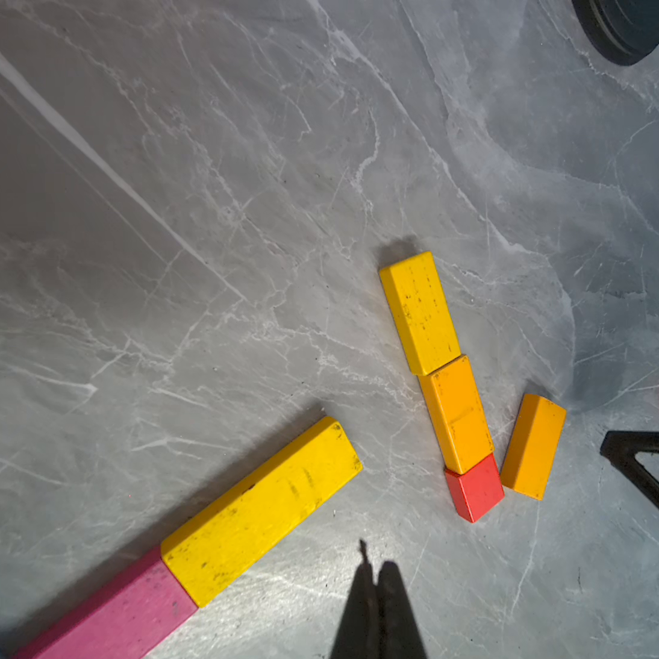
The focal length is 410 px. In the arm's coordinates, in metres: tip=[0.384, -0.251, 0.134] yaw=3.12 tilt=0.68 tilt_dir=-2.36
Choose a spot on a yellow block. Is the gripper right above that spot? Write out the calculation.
Yellow block: at (226, 538)
Spot straight below the gripper: (270, 473)
Offset right in the image ≈ -0.019 m
Offset up in the image ≈ -0.024 m
Image right, in the arm's axes = (cos(yaw), sin(yaw)) = (cos(3.12), sin(3.12)) = (-1.000, 0.022)
Image up, in the arm's axes = (-sin(yaw), cos(yaw)) = (-0.022, -1.000)
Move = offset right · image right + offset up · image up = -0.019 · (-1.000, 0.022) + (-0.024) · (-0.022, -1.000) = (0.020, 0.024) m
New position = tip + move = (0.384, -0.251) + (0.020, 0.024) = (0.404, -0.227) m
Length of the move = √(0.020² + 0.024²) = 0.031 m
Lined up (within 0.02 m)? 0.031 ≥ 0.02, so no
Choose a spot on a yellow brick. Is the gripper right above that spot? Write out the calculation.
Yellow brick: at (450, 387)
Spot straight below the gripper: (270, 473)
Offset right in the image ≈ 0.101 m
Offset up in the image ≈ 0.033 m
Image right, in the arm's axes = (cos(yaw), sin(yaw)) = (cos(3.12), sin(3.12)) = (-1.000, 0.022)
Image up, in the arm's axes = (-sin(yaw), cos(yaw)) = (-0.022, -1.000)
Move = offset right · image right + offset up · image up = 0.101 · (-1.000, 0.022) + 0.033 · (-0.022, -1.000) = (-0.102, -0.031) m
New position = tip + move = (0.384, -0.251) + (-0.102, -0.031) = (0.282, -0.282) m
Length of the move = √((-0.102)² + (-0.031)²) = 0.107 m
Lined up (within 0.02 m)? 0.107 ≥ 0.02, so no
